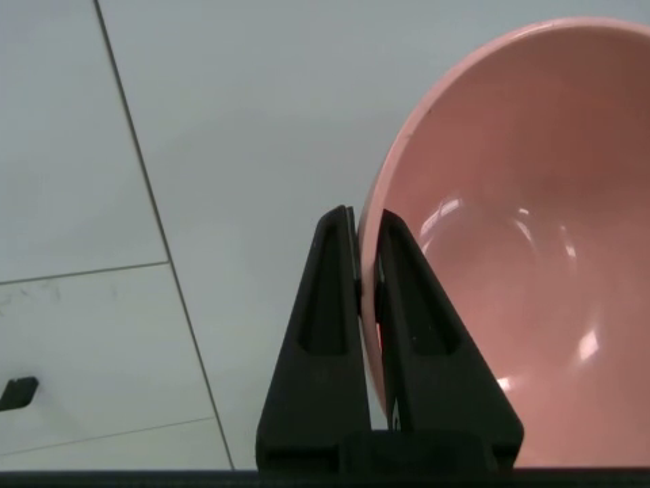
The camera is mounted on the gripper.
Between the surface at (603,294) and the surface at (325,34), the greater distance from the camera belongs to the surface at (325,34).
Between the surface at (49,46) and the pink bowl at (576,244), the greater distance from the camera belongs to the surface at (49,46).
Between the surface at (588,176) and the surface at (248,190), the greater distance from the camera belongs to the surface at (248,190).
